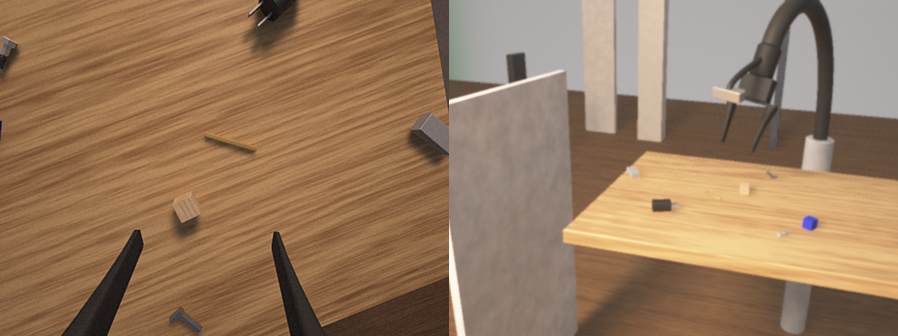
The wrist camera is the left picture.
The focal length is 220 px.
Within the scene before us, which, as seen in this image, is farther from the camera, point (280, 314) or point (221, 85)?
point (280, 314)

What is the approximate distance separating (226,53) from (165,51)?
0.061 meters

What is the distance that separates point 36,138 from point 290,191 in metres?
0.273

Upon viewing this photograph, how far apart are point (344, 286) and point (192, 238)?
20.5cm

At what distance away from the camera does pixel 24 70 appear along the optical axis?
20.8cm

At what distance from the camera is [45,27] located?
20.3 cm

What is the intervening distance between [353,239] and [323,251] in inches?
1.59

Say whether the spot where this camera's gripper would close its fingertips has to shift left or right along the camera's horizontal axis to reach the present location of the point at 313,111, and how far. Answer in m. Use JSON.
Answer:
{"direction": "right", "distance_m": 0.108}

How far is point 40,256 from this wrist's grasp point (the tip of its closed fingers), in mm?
227

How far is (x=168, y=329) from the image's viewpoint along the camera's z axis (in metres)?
0.267

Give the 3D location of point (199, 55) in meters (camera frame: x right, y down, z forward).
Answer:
(-0.025, -0.113, 0.219)

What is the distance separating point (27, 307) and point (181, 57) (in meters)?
0.325

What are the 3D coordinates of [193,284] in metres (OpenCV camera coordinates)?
(-0.037, 0.139, 0.260)

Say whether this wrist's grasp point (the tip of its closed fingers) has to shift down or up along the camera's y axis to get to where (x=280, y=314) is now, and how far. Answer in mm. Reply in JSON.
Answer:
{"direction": "down", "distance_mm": 146}

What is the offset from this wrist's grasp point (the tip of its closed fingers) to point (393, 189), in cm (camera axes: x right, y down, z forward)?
(21.5, -1.5, 13.4)

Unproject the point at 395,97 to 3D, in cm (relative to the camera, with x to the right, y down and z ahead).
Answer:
(19.2, -7.9, 24.4)

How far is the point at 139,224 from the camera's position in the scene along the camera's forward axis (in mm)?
242

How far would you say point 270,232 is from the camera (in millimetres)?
258

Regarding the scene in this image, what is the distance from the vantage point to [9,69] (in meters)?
0.206

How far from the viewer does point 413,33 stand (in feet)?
0.767

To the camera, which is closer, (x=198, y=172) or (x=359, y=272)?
(x=198, y=172)

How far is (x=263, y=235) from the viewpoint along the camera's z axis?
0.257m

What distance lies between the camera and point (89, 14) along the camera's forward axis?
0.672 ft

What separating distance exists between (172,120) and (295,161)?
5.63 inches
